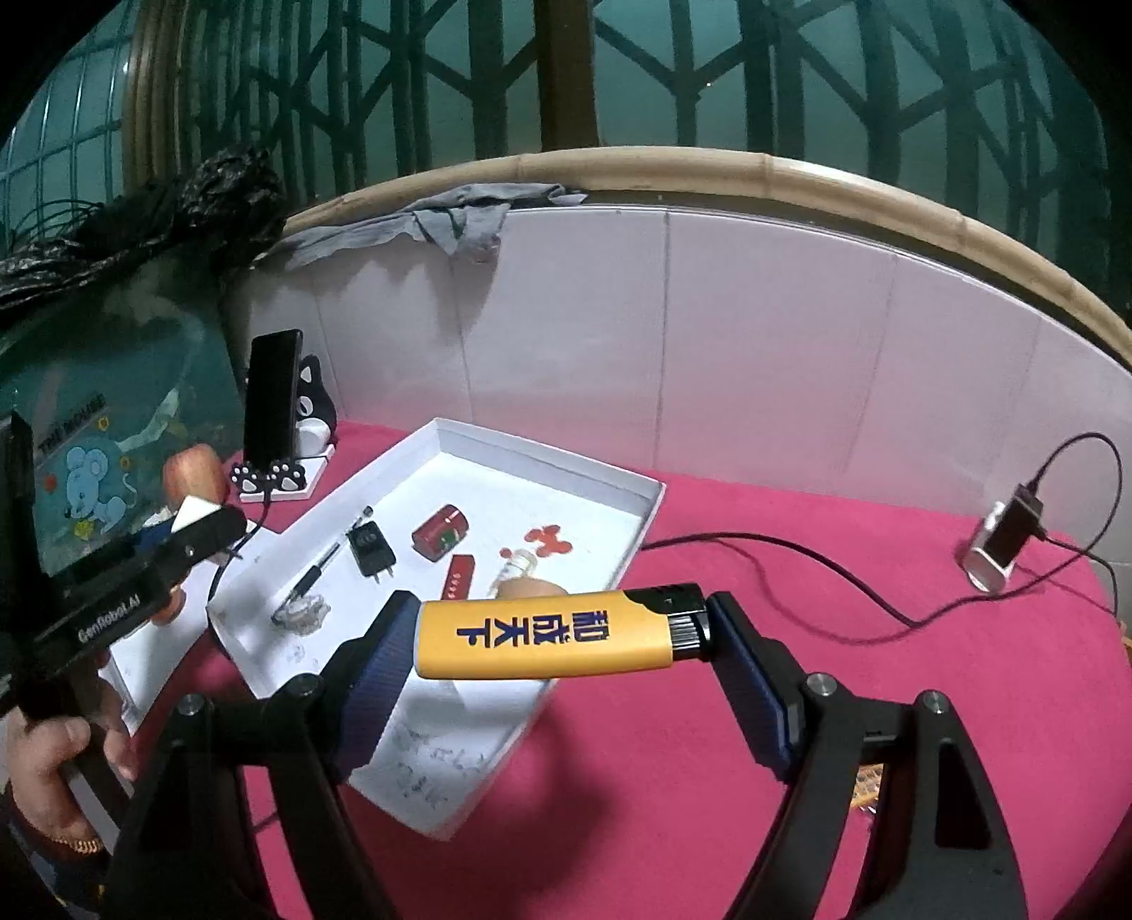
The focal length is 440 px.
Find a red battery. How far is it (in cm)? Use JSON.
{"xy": [446, 529], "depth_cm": 33.4}
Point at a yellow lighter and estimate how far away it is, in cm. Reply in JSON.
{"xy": [642, 627], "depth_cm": 10.5}
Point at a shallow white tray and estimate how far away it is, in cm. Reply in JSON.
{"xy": [450, 736], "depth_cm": 22.4}
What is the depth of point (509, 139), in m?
0.45
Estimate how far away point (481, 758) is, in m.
0.21
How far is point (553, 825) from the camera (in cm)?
18.4
